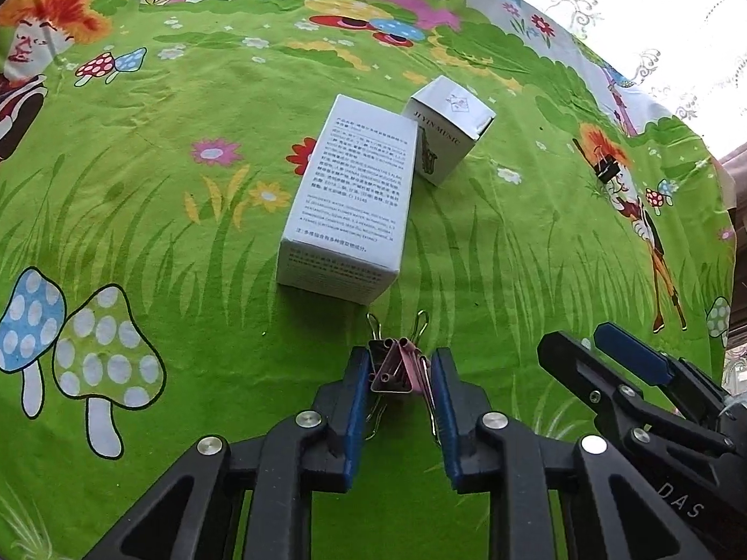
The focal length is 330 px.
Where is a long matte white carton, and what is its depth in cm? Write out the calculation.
Location: (346, 198)
Edge pixels: (299, 186), (408, 214)
Span in the image = √((408 − 299)² + (214 − 186)²) = 113 px
Physical span ≈ 4.1 cm
Depth = focal length × physical span ÷ span in the image = 330 × 4.1 ÷ 113 = 12.0 cm
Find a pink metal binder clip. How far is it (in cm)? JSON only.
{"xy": [391, 368], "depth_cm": 12.1}
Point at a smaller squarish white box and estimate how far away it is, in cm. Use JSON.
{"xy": [448, 128], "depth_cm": 15.1}
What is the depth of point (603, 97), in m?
0.38
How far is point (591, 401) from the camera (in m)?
0.11
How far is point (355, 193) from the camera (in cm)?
11.7
